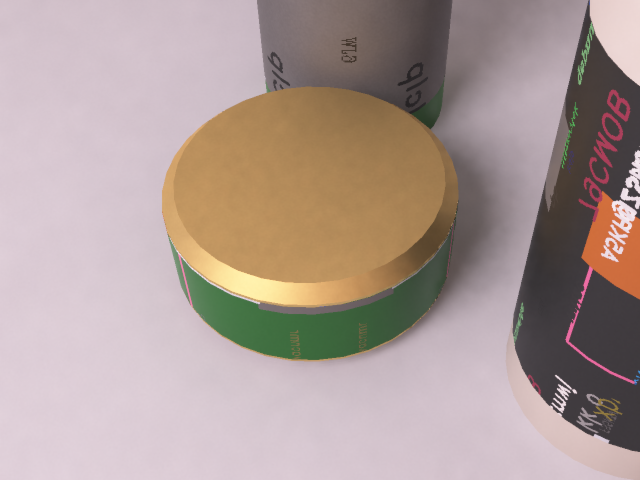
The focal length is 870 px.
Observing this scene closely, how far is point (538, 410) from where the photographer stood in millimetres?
226

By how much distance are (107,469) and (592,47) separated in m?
0.159

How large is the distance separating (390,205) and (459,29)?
0.134m

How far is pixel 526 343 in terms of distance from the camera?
22.0 cm

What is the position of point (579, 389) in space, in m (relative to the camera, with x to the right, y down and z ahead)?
(0.061, 0.035, 0.205)

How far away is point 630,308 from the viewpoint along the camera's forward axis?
17.6 cm

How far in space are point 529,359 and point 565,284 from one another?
3.7 cm

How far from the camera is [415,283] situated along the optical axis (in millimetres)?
233

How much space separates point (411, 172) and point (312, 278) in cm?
4.6

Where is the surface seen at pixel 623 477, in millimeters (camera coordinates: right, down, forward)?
(78, 61, 222)

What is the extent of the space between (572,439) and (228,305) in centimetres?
9.5

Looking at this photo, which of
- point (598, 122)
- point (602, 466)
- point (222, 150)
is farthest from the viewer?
point (222, 150)

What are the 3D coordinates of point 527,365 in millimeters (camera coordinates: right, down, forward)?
(53, 32, 223)

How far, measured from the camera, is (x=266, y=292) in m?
0.224

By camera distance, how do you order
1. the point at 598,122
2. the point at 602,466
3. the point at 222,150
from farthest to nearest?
1. the point at 222,150
2. the point at 602,466
3. the point at 598,122

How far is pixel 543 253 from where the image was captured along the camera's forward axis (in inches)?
7.76

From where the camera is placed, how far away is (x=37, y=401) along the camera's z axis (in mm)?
243

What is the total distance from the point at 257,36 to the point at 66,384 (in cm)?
16.4

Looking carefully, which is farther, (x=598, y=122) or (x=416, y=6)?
(x=416, y=6)

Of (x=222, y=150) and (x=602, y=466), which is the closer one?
(x=602, y=466)

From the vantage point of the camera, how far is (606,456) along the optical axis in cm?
21.8

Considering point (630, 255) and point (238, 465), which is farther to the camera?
point (238, 465)

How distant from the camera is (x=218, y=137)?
0.847ft
